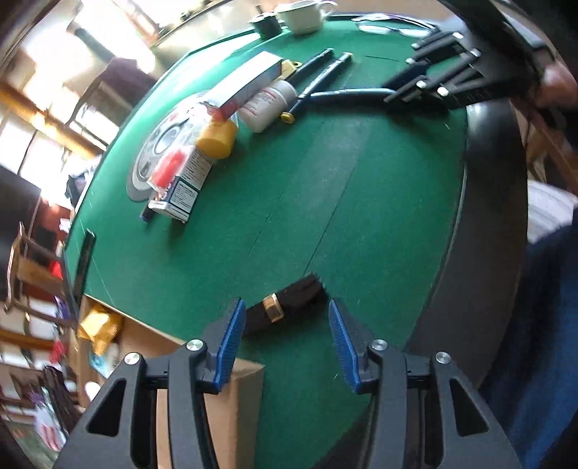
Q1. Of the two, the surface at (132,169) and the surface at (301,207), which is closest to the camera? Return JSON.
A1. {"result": "surface at (301,207)"}

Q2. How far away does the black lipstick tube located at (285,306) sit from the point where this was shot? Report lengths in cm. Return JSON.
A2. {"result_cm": 13.9}

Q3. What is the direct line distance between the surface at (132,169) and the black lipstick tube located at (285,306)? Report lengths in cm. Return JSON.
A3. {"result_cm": 39.7}

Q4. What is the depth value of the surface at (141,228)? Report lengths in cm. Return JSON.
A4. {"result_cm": 25.5}

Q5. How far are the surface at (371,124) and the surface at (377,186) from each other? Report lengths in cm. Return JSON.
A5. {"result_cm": 6.9}

